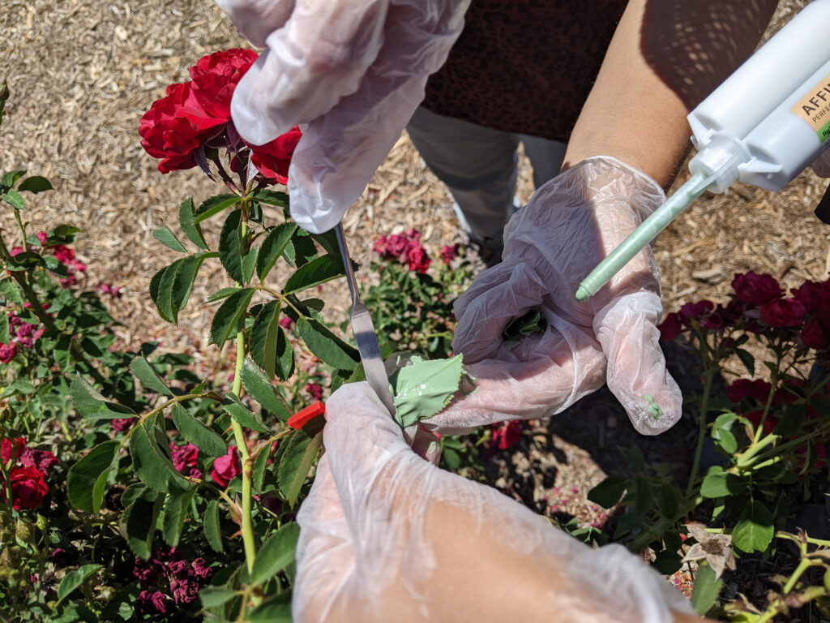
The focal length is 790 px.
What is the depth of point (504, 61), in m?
0.635
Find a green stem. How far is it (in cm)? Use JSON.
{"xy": [241, 446], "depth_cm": 43.8}
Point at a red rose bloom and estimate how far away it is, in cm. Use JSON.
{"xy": [177, 128], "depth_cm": 41.7}
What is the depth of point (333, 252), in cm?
44.8
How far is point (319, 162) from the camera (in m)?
0.401
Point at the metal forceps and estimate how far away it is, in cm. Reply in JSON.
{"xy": [366, 333], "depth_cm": 44.7}
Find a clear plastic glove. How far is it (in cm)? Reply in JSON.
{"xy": [571, 324], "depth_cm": 51.6}
